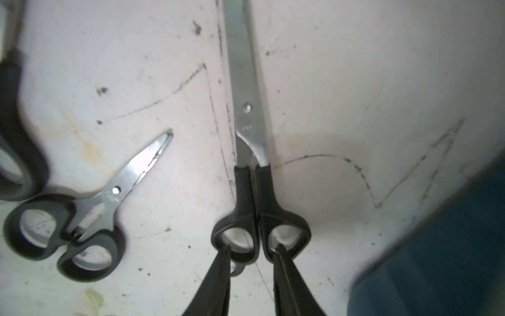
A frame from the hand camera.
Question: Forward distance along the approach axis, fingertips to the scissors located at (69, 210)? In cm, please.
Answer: 0.7 cm.

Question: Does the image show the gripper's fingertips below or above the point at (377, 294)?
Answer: Above.

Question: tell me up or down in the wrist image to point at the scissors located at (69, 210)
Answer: Up.

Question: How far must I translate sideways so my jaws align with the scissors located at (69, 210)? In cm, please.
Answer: Left by 9.5 cm.

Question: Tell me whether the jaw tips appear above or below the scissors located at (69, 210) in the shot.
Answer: Below.

